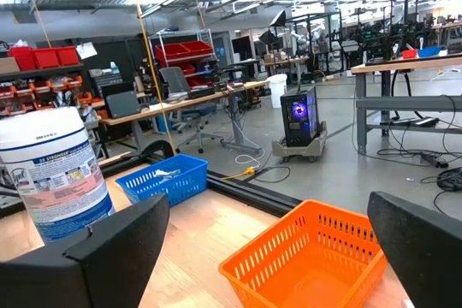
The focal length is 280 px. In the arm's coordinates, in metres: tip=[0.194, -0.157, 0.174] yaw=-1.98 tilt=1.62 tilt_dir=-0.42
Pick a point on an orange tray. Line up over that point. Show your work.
Orange tray: at (310, 264)
Spot straight below the gripper: below the picture
Error right in the picture ≈ 0.041 m
Error up in the picture ≈ 0.168 m
Picture right, in the arm's axes = (cos(yaw), sin(yaw)) = (cos(-1.98), sin(-1.98)) = (-0.398, -0.917)
Picture up, in the arm's axes = (-sin(yaw), cos(yaw)) = (0.917, -0.398)
Move = error right × picture right + error up × picture up = 0.041 × (-0.398, -0.917) + 0.168 × (0.917, -0.398) = (0.138, -0.104) m
Goal = tip + move = (0.194, -0.157) + (0.138, -0.104) = (0.332, -0.261) m
Distance to move = √(0.138² + (-0.104)²) = 0.173 m
Lined up before moving (within 0.02 m)? 0.173 ≥ 0.02, so no
